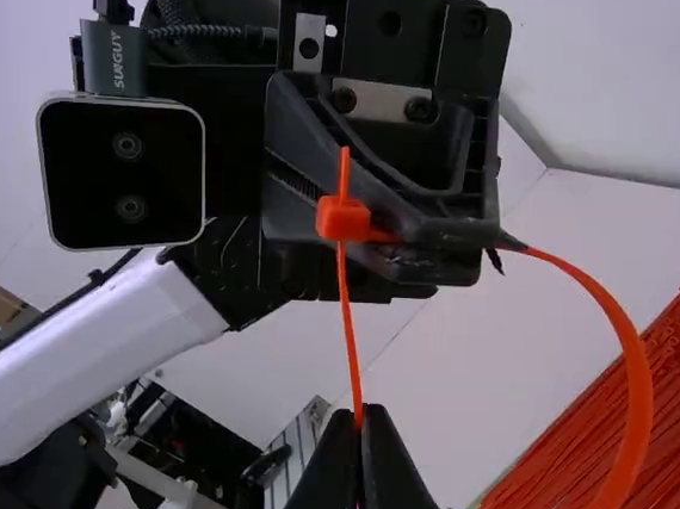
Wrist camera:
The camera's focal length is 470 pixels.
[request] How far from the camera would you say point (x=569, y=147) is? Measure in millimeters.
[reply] Roughly 788 millimeters.
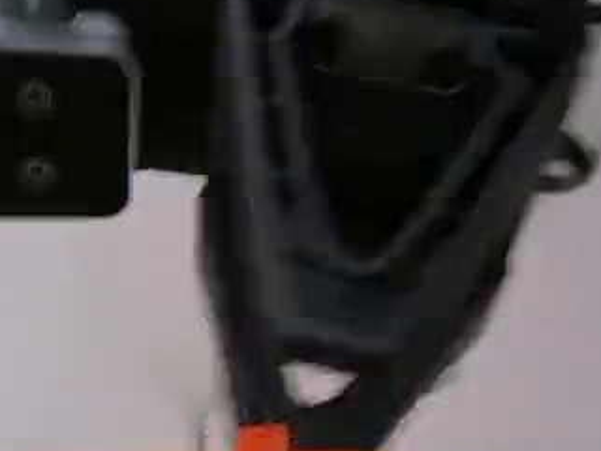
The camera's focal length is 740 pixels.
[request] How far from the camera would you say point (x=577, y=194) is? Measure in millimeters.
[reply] Roughly 902 millimeters.
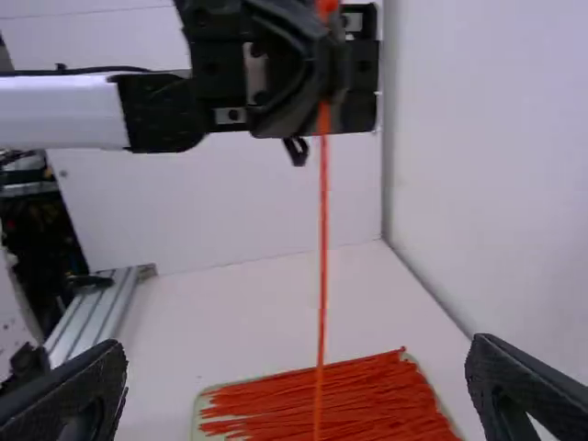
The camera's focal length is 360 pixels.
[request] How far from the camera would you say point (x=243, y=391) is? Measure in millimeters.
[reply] Roughly 584 millimeters.
